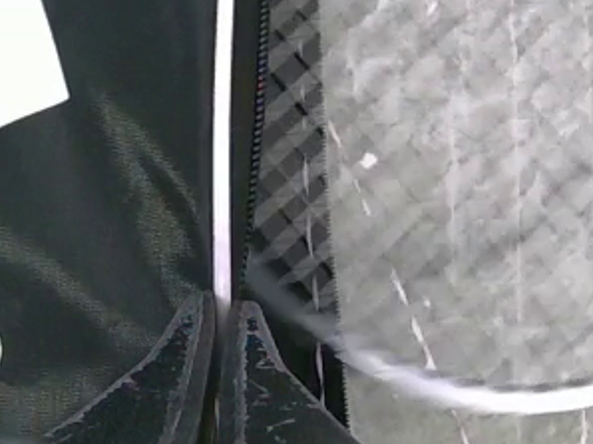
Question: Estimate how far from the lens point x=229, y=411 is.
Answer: approx. 0.091m

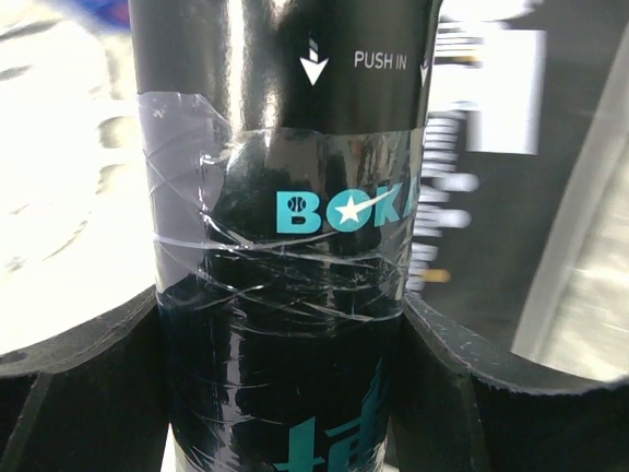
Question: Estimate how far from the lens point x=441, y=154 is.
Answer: approx. 0.284m

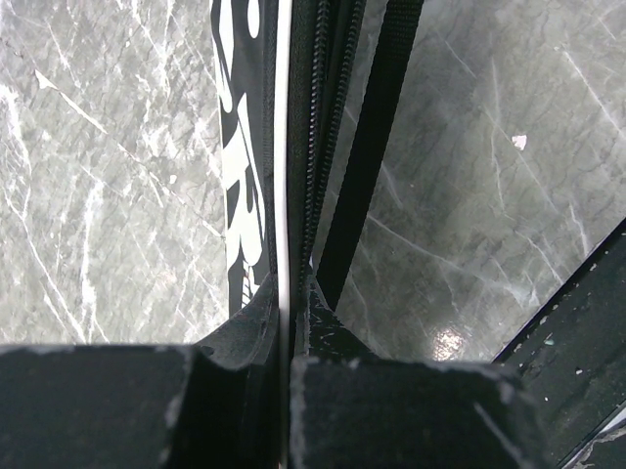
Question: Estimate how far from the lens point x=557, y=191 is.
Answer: approx. 0.227m

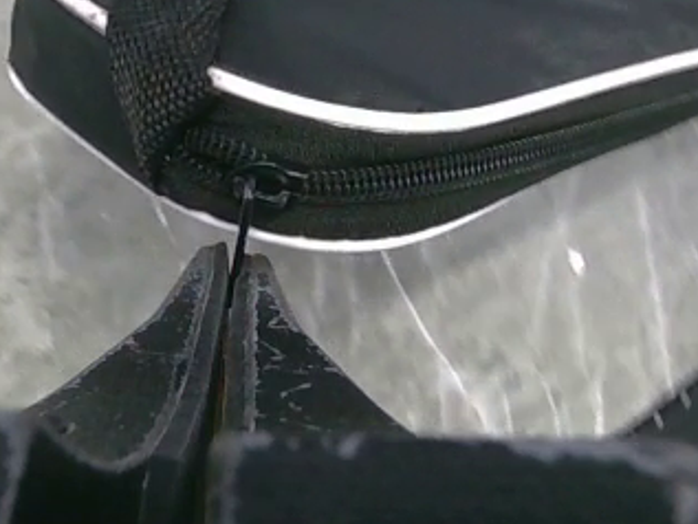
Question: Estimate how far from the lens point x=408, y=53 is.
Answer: approx. 0.147m

